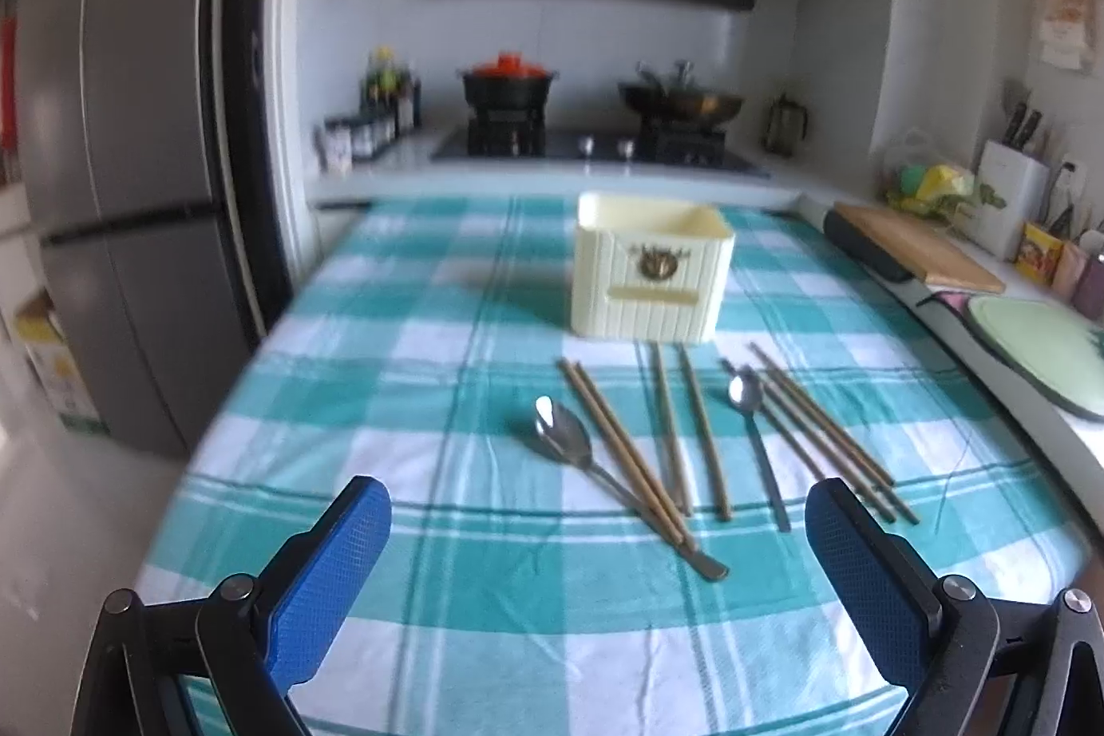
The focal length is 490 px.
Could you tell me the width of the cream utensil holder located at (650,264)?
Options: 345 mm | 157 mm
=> 157 mm
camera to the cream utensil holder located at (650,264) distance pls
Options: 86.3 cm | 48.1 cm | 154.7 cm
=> 48.1 cm
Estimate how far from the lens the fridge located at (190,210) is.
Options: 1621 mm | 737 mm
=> 737 mm
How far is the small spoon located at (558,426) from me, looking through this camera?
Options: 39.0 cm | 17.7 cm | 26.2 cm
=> 39.0 cm
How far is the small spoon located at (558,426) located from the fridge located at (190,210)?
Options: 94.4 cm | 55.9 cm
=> 94.4 cm
